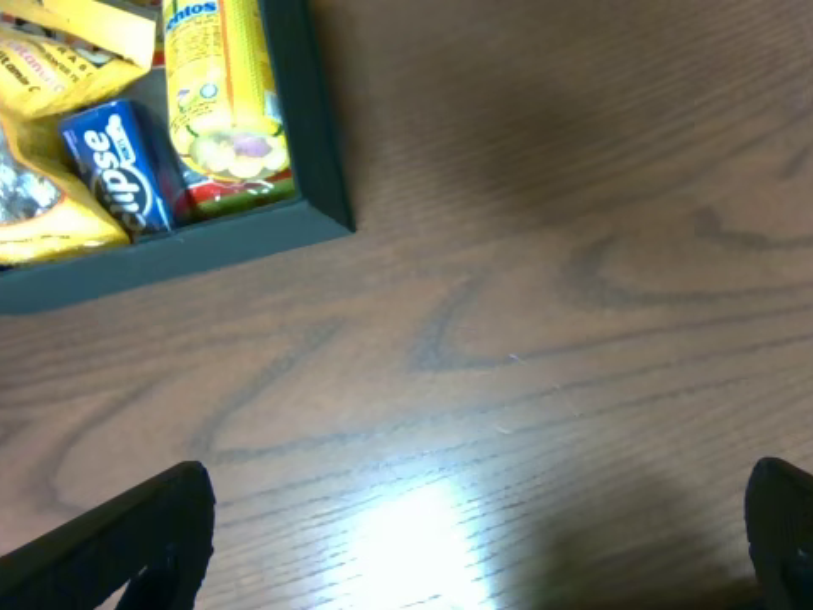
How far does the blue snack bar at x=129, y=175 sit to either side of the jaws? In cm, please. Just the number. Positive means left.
17.0

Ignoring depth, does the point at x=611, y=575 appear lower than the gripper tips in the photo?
yes

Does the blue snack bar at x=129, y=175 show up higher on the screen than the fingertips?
yes

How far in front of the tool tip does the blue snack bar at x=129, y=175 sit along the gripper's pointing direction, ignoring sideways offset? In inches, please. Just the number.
7.8

